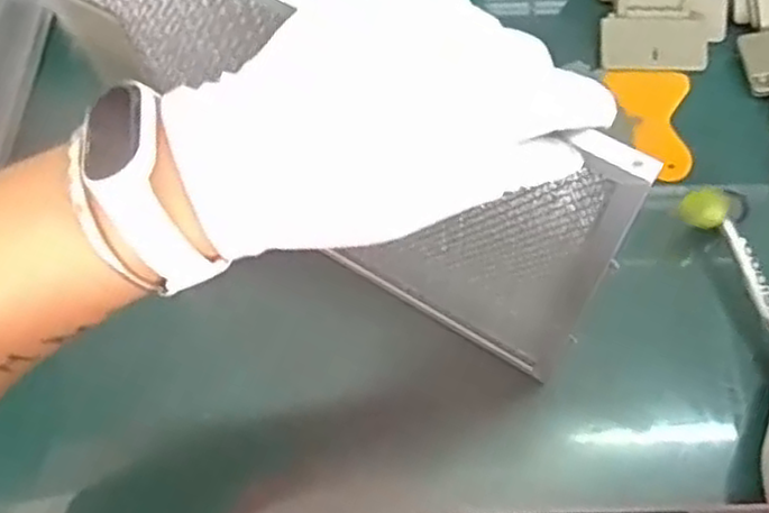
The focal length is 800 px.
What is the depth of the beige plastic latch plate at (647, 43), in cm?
63.6
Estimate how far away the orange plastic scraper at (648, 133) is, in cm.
62.2
